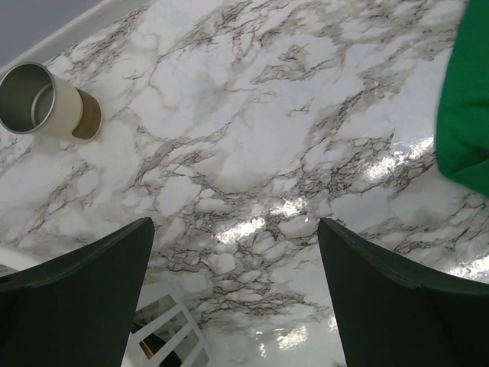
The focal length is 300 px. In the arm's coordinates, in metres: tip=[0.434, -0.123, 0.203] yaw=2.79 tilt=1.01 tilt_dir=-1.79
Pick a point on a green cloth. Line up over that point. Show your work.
Green cloth: at (462, 126)
Going straight down, the gripper lands at: (276, 224)
Offset right in the picture ≈ 0.184 m
Offset up in the picture ≈ 0.094 m
Picture right, in the arm's axes = (cos(yaw), sin(yaw)) = (cos(2.79), sin(2.79)) = (-0.939, 0.344)
Picture up, in the arm's axes = (-sin(yaw), cos(yaw)) = (-0.344, -0.939)
Move = offset right × picture right + offset up × picture up = 0.184 × (-0.939, 0.344) + 0.094 × (-0.344, -0.939) = (-0.205, -0.025) m
Goal = tip + move = (0.434, -0.123) + (-0.205, -0.025) = (0.229, -0.148) m
Length of the move = √((-0.205)² + (-0.025)²) = 0.207 m
Lined up before moving (within 0.02 m)? 0.207 ≥ 0.02, so no
